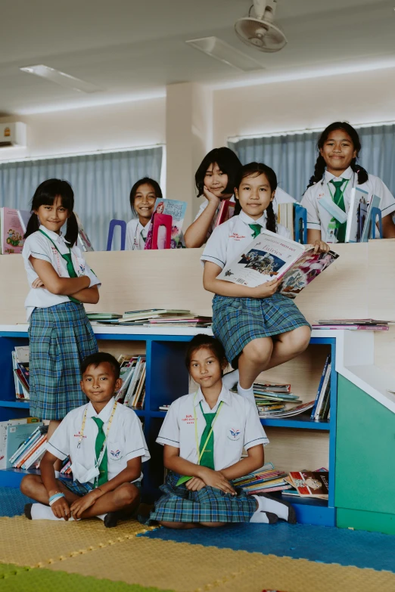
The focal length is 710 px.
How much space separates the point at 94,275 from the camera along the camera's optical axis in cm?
285

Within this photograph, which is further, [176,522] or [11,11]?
[11,11]

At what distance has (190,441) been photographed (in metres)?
2.41

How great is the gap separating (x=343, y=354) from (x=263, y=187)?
2.10ft

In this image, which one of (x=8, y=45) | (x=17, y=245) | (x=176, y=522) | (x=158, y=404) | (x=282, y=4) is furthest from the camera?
(x=8, y=45)

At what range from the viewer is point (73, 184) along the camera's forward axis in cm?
692

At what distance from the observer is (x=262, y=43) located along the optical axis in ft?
13.6

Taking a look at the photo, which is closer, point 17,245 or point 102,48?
point 17,245

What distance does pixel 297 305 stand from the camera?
107 inches

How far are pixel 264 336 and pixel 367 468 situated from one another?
534 millimetres

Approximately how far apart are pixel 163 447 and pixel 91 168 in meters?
4.67

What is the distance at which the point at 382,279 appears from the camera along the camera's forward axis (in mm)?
2562

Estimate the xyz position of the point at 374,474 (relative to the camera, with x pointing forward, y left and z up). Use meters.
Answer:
(2.26, -0.56, -0.57)

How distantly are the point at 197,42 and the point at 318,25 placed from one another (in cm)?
90

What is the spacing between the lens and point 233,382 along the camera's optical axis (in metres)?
2.54

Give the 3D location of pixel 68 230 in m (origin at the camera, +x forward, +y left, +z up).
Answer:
(2.87, 0.52, 0.27)

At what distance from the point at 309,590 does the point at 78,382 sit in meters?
1.34

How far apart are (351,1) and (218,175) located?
84.8 inches

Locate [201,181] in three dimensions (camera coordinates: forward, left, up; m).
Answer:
(3.04, -0.02, 0.49)

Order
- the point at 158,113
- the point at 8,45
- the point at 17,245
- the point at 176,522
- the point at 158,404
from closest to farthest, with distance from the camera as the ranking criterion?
1. the point at 176,522
2. the point at 158,404
3. the point at 17,245
4. the point at 8,45
5. the point at 158,113

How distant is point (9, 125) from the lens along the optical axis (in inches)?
280

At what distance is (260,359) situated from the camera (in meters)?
2.34
